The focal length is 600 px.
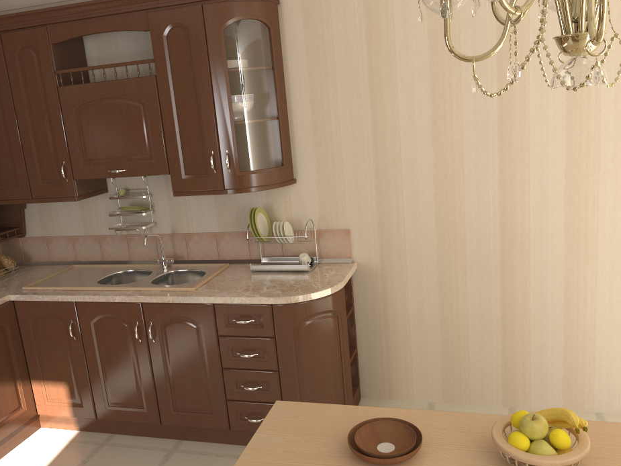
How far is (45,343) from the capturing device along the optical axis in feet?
10.8

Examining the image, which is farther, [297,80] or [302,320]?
[297,80]

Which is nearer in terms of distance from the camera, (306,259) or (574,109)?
(574,109)

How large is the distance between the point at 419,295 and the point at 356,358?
1.73 ft

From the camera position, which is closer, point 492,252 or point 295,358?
point 295,358

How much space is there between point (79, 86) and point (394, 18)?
5.52ft

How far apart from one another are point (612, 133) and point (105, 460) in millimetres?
2993

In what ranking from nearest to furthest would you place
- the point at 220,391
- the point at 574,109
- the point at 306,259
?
1. the point at 574,109
2. the point at 220,391
3. the point at 306,259

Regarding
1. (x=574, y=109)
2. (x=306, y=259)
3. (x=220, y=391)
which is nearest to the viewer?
(x=574, y=109)

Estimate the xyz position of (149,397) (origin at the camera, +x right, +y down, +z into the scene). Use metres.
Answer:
(-0.86, 0.88, 3.17)

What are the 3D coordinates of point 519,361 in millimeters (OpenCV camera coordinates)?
(1118, 686, 3183)

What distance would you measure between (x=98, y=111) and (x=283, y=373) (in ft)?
5.55

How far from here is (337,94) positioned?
312 centimetres

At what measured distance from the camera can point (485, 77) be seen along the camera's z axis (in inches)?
114

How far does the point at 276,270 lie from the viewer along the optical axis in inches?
127

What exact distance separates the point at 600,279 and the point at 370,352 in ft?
4.16

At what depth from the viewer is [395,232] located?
3204 mm

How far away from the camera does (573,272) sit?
300 centimetres

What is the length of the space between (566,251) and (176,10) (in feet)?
7.46

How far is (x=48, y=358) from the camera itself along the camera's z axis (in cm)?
330

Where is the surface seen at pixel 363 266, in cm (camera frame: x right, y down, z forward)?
(29, 19, 330)

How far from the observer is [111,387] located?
3.23 metres

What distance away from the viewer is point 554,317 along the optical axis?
10.1ft
